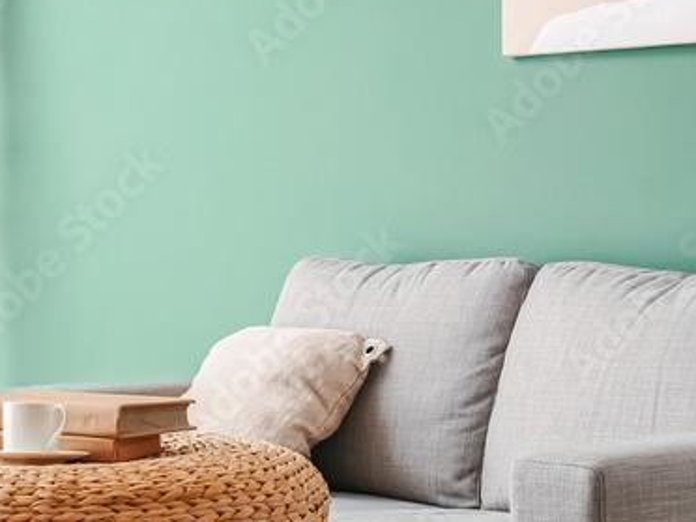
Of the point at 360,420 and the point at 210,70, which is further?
the point at 210,70

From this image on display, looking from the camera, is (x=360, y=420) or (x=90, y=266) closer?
(x=360, y=420)

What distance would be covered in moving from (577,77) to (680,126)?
0.27 metres

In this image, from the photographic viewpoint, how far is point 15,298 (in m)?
4.86

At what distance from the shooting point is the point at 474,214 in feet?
12.2

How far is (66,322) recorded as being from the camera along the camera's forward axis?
471 centimetres

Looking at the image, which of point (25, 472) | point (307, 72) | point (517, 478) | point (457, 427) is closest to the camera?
point (25, 472)

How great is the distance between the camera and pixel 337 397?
3.38m

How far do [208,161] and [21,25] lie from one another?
0.79 meters

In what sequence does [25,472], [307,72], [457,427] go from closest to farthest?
1. [25,472]
2. [457,427]
3. [307,72]

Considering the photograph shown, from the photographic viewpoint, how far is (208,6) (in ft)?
14.1

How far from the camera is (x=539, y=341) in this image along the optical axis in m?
3.18

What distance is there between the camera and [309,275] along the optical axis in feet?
12.3

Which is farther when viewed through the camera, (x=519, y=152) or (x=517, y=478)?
(x=519, y=152)

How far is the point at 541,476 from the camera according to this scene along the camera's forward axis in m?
2.41

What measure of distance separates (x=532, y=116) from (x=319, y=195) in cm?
65

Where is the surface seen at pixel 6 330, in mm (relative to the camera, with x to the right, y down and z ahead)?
(-892, 183, 4892)

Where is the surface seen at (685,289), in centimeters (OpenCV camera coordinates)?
(56, 5, 303)

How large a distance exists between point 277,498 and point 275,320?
1837 millimetres

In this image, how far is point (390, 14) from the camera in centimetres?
389

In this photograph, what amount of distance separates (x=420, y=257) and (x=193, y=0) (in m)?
0.93

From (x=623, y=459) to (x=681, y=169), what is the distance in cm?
102

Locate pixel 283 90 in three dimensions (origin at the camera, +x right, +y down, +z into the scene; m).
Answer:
(-0.14, -0.38, 4.14)
